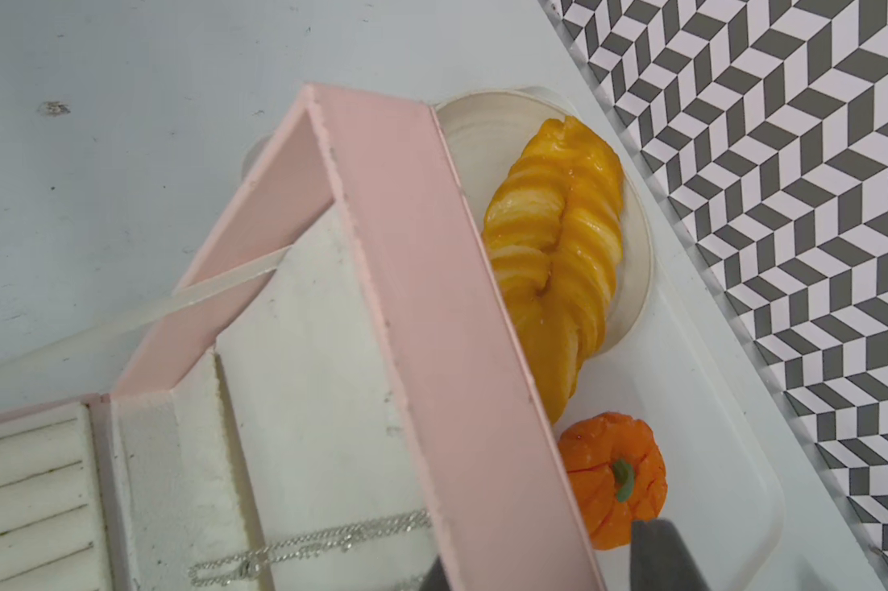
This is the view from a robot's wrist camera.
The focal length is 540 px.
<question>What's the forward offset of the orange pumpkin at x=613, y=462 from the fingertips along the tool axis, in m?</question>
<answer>0.177 metres</answer>
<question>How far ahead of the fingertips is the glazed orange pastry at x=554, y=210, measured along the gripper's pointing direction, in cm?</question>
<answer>27.5 centimetres</answer>
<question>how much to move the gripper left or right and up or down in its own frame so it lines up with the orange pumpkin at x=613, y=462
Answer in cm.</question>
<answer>5.1 centimetres to the right, 17.8 centimetres down</answer>
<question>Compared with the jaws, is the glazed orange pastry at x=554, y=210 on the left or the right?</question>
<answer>Right</answer>
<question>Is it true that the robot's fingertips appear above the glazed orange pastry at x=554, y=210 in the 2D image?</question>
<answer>No</answer>
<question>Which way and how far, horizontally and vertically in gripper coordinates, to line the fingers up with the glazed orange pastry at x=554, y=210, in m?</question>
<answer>0.017 metres to the right, 0.064 metres down</answer>
